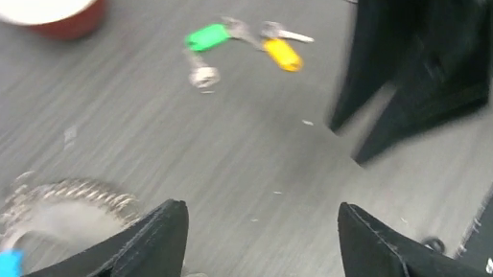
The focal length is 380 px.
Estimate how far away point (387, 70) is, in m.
0.23
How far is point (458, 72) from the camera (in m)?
0.19
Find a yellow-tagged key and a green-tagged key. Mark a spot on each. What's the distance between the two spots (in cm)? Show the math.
Yellow-tagged key: pixel (281, 52), depth ≈ 40.8 cm
Green-tagged key: pixel (213, 34), depth ≈ 41.0 cm
Difference in the image plane ≈ 7.7 cm
Depth difference = 41.0 - 40.8 = 0.2 cm
Straight-line distance = √(difference in the image plane² + depth difference²) = √(7.7² + 0.2²) = 7.7 cm
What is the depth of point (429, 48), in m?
0.17
